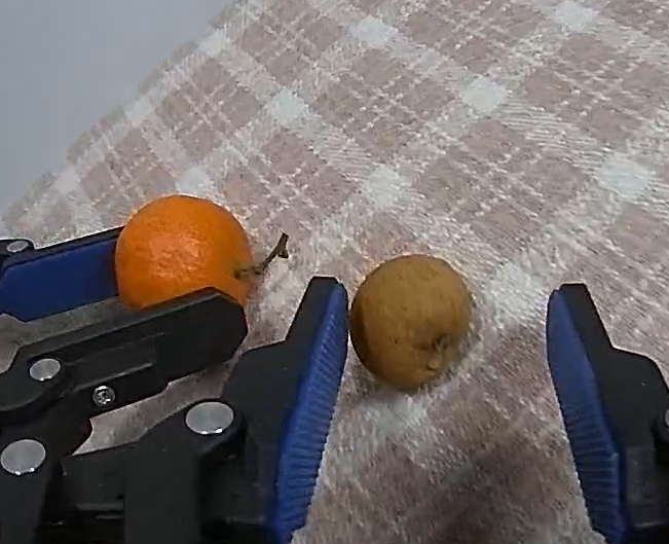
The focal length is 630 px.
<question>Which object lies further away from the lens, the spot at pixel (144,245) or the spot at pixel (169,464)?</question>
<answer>The spot at pixel (144,245).</answer>
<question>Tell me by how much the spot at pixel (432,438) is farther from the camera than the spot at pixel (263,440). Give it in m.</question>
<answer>0.048m.</answer>
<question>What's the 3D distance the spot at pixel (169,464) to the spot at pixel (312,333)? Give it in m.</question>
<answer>0.037m.</answer>
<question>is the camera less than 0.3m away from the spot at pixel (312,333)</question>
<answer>Yes.</answer>
